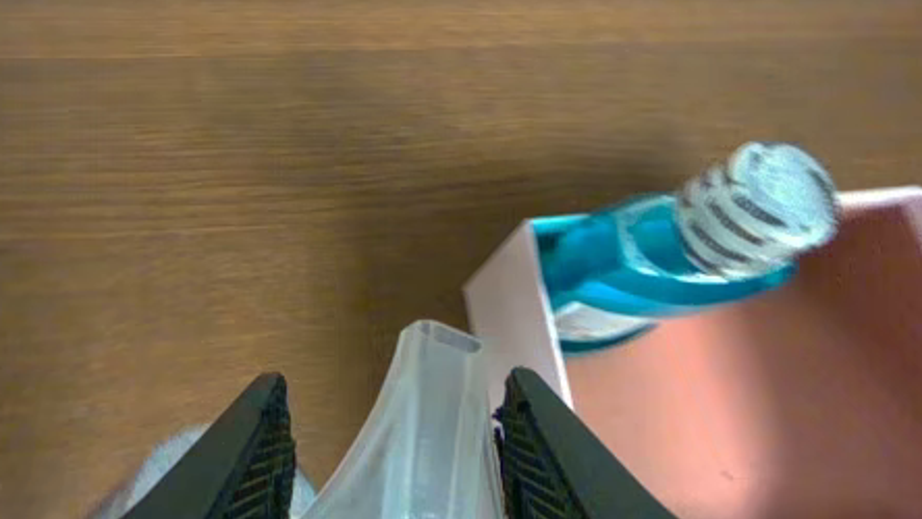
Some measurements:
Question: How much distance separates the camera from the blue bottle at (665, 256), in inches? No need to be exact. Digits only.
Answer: 8

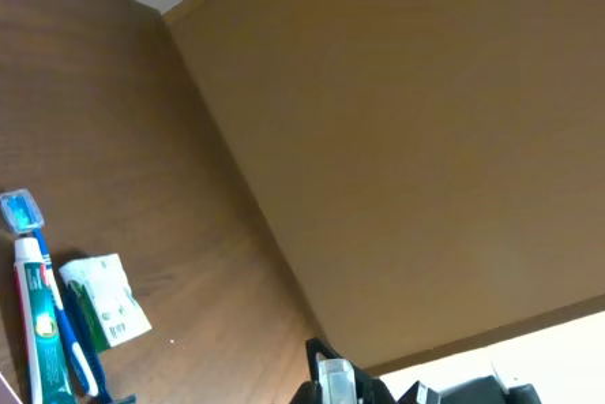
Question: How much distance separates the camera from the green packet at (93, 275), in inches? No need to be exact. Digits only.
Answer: 16

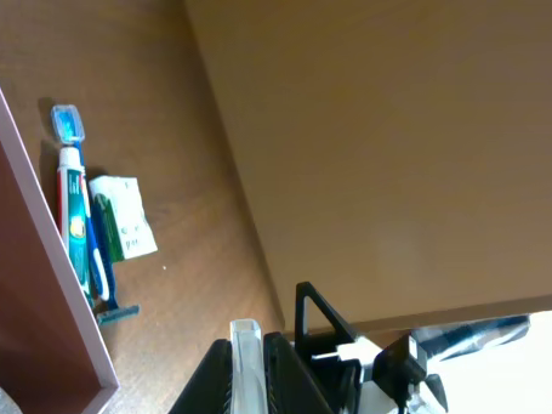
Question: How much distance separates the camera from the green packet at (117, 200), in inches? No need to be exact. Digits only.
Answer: 16

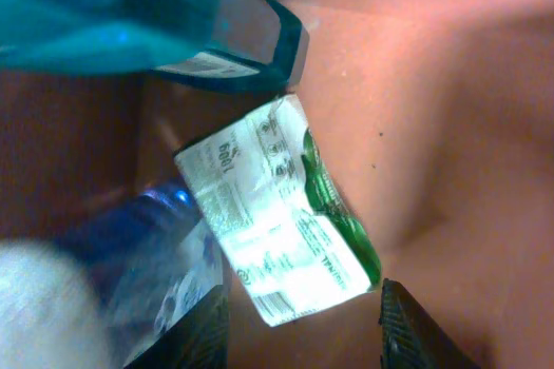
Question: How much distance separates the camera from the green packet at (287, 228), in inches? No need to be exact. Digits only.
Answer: 5

